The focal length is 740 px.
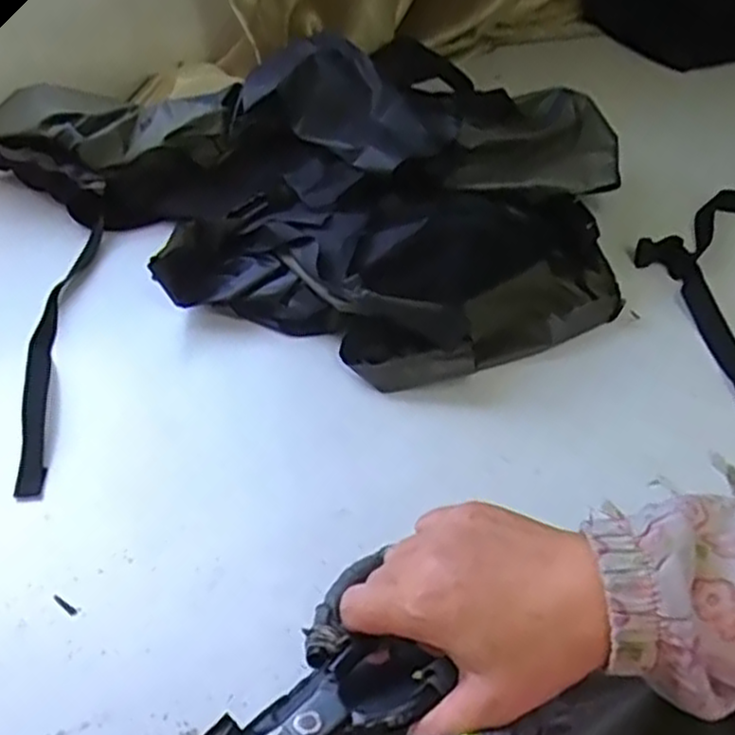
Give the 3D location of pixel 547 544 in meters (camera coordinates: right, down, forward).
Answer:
(0.083, 0.082, 0.343)

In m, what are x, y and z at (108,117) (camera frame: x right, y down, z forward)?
(-0.280, -0.270, 0.794)

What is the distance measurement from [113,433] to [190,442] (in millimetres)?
66

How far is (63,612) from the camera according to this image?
19.63 inches

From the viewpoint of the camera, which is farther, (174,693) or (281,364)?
(281,364)

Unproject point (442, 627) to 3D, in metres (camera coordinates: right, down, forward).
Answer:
(0.033, 0.114, 0.325)

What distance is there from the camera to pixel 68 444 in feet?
1.937

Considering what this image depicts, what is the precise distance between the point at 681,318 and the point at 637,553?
1.345 ft

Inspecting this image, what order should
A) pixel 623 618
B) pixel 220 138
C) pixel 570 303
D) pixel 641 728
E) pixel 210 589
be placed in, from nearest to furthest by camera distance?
pixel 623 618 → pixel 641 728 → pixel 210 589 → pixel 570 303 → pixel 220 138

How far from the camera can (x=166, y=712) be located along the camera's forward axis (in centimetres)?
45.6

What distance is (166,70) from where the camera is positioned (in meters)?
0.927

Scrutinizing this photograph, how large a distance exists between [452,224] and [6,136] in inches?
19.26

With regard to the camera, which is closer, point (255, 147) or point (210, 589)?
point (210, 589)

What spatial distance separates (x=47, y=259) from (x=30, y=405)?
19.4 centimetres

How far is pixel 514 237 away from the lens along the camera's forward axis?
2.216 feet

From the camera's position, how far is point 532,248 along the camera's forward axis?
685 mm

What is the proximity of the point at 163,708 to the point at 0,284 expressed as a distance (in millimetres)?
456

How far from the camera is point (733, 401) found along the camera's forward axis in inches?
24.27

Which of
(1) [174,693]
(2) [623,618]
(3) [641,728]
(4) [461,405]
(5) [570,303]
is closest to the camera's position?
(2) [623,618]

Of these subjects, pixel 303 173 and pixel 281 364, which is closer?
pixel 281 364

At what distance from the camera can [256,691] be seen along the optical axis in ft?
1.512

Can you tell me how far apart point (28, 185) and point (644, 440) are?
68.1cm

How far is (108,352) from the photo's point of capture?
655 millimetres
